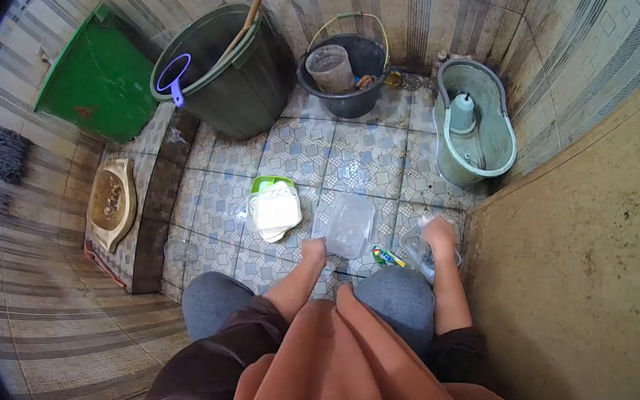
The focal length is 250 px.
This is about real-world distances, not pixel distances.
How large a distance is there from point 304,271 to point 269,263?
355 millimetres

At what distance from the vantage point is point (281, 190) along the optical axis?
74.5 cm

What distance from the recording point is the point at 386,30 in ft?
2.112

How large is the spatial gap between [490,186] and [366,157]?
421 millimetres

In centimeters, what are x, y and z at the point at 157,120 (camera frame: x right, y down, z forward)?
(-71.8, -34.1, 87.7)

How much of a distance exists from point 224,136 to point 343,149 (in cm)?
51.2

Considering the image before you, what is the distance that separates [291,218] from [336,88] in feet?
1.427

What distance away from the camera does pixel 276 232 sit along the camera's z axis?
2.543 feet

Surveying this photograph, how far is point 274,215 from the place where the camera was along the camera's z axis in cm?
74.7

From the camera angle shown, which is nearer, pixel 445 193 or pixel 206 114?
pixel 445 193

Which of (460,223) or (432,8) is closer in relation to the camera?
(432,8)

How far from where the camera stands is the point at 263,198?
774 mm

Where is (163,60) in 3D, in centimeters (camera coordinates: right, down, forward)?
(-55.7, -47.7, 64.0)

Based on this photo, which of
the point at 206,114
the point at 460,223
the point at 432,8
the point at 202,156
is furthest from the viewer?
the point at 202,156

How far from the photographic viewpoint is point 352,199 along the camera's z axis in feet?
2.516

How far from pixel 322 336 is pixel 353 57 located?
0.852 meters

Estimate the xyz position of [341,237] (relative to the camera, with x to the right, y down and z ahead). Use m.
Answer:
(0.062, 0.110, 0.725)

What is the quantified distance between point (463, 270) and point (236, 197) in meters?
0.784

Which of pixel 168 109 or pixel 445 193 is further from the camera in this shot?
pixel 168 109

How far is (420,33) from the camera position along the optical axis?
2.020 ft

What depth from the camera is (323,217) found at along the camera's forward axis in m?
0.777

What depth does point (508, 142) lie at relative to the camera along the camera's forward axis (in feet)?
1.734

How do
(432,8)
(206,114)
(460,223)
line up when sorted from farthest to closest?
(206,114) > (460,223) > (432,8)
